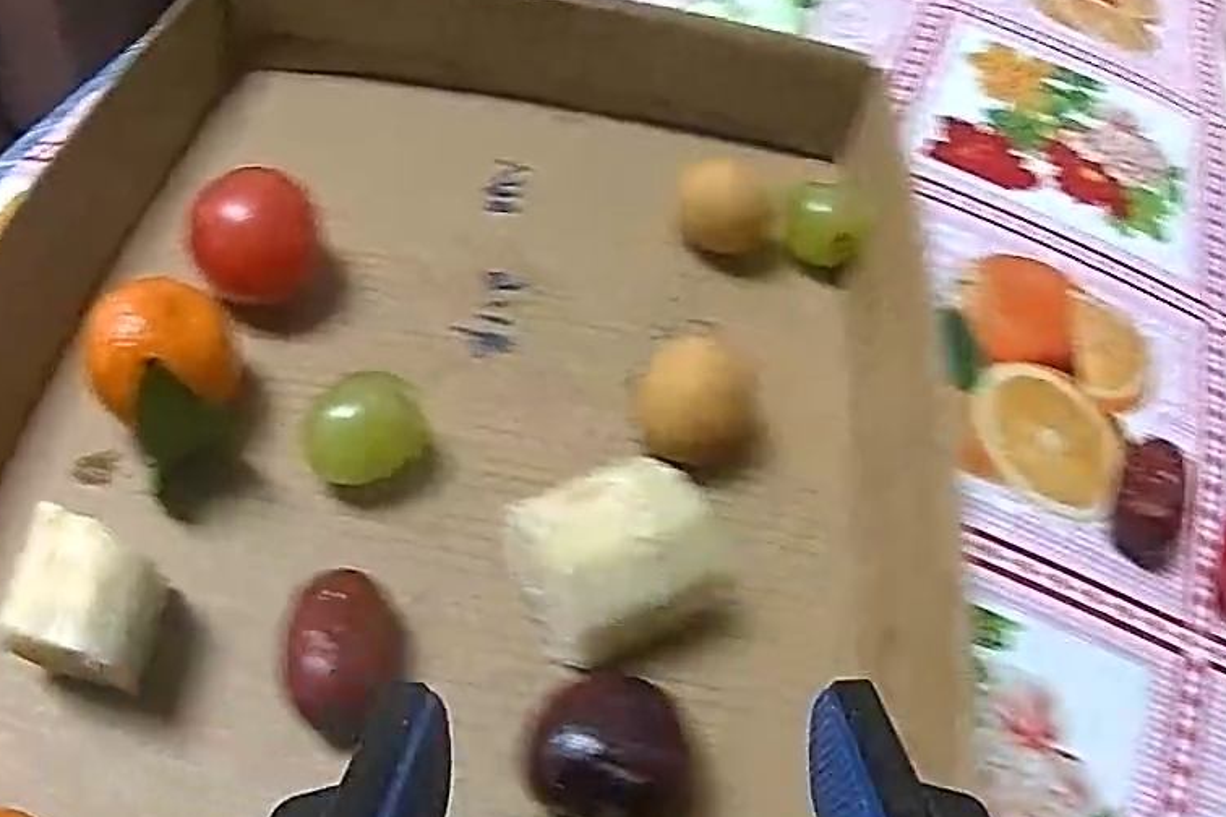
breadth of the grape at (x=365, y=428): 2.6 cm
